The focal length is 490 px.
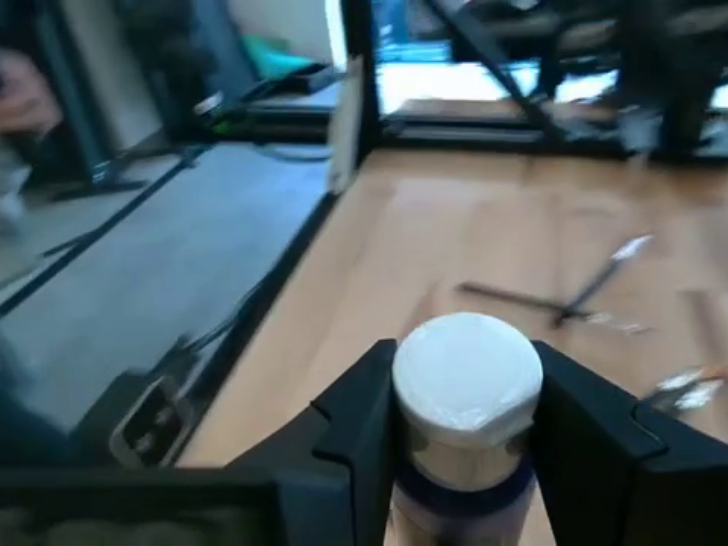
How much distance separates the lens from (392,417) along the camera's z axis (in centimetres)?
8.5

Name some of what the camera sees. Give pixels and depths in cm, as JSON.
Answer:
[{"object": "white-capped blue bottle", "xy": [467, 417], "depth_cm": 7.9}]

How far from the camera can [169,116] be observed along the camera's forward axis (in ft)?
2.203

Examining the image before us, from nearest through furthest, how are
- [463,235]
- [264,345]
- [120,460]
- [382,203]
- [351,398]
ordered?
[351,398] → [120,460] → [264,345] → [463,235] → [382,203]

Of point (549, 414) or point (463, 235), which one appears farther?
point (463, 235)

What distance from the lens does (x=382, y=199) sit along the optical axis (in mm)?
514

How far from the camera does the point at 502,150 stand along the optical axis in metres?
0.565

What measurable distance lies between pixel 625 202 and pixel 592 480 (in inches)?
18.30

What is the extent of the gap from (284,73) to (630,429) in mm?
3521

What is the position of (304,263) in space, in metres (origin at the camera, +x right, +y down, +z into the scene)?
(-0.052, -0.009, 0.442)

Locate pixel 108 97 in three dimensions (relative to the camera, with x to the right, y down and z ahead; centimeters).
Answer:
(-128.7, -88.9, 262.4)

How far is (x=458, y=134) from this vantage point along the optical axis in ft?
1.904

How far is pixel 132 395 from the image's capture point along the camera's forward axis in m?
0.274

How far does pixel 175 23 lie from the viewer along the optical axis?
0.603 metres

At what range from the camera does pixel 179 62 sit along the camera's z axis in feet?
2.032

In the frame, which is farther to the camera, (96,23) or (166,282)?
(96,23)

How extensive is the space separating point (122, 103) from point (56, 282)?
1.251 meters

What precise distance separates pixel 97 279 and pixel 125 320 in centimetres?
30.8
